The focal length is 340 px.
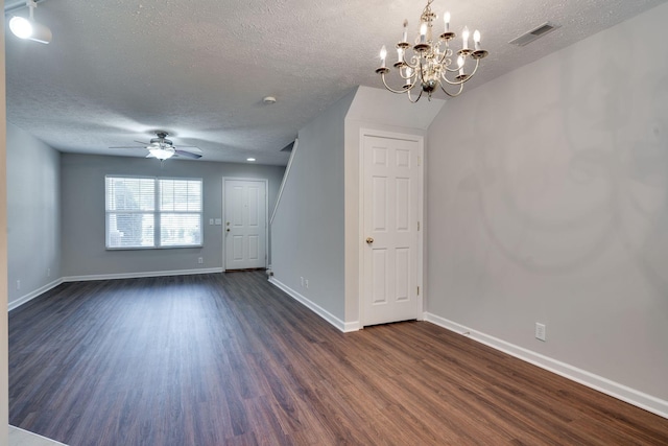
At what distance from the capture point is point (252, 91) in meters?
3.39

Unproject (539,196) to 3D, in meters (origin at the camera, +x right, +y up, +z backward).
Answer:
(1.70, 0.22, -2.78)

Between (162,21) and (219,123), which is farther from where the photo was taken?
(219,123)

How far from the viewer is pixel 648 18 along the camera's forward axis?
2129mm

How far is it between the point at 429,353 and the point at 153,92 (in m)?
3.67

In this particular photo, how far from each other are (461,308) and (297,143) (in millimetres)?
3180

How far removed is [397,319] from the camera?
387cm

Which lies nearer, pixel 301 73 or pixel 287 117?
pixel 301 73

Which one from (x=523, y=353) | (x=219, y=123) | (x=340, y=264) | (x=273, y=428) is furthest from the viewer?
(x=219, y=123)

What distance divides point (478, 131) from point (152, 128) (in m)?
4.28

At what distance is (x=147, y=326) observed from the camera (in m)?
3.83

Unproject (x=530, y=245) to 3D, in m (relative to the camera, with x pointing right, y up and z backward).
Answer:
(1.66, -0.19, -2.83)

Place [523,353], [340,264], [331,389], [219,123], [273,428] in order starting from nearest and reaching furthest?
1. [273,428]
2. [331,389]
3. [523,353]
4. [340,264]
5. [219,123]

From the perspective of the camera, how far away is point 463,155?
349 cm

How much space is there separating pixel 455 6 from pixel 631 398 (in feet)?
9.02

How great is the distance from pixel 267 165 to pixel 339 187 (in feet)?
15.5

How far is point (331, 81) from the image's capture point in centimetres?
320

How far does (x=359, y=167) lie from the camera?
3.65 m

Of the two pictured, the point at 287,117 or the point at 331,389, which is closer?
the point at 331,389

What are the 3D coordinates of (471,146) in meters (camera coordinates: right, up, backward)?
(1.39, 0.77, -3.40)

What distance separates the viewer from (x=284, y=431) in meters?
1.92

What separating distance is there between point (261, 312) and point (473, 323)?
2531 millimetres

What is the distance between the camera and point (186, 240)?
7324mm
